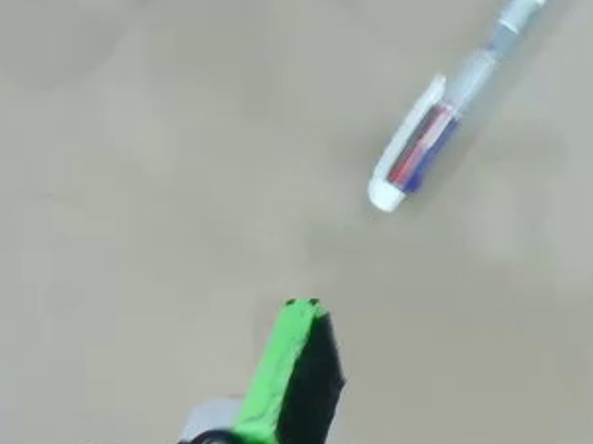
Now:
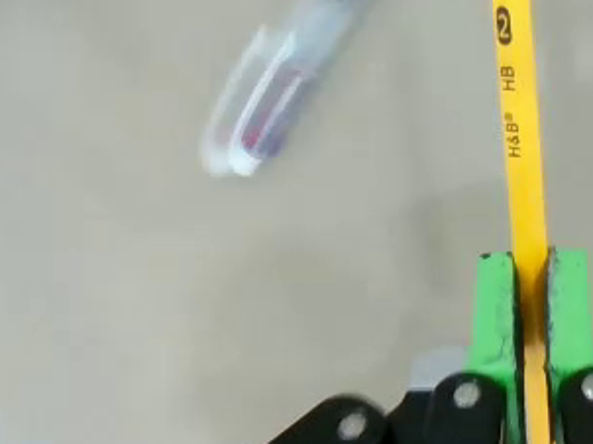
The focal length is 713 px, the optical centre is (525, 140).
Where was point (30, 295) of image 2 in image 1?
[99, 378]
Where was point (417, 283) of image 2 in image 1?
[554, 301]
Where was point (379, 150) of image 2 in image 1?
[523, 183]
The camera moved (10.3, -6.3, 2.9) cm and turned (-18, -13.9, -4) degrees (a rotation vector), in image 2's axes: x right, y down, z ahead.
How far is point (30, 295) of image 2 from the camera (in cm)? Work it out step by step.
In image 1: (99, 378)
Lens distortion: too large to triangulate
Depth ≈ 24.0 cm
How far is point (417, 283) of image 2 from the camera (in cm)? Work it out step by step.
In image 1: (554, 301)
Lens distortion: small
With the camera's turn undone = (554, 301) rotated by (18, 13.9, 4) degrees = (727, 83)
Disparity in x = 727 - 417 = 310 px
Pixels from centre = 727 - 525 = 202 px
Depth = (focal length · move right - pixels from centre · move ahead) / disparity = (713 · 10.3 - 202 · 2.9) / 310 = (7343.9 - 585.8) / 310 = 6758.1 / 310 = 21.8 cm
